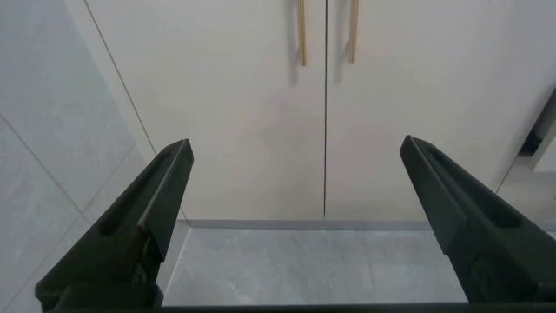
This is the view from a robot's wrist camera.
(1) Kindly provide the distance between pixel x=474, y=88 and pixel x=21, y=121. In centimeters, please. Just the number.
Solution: 76.1
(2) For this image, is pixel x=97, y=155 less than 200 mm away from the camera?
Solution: No.
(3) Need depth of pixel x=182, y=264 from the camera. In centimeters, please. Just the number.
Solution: 83.6
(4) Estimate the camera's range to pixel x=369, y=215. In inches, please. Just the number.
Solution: 29.9
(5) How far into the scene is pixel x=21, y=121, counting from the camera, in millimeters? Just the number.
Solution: 399
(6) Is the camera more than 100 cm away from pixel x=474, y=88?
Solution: No.
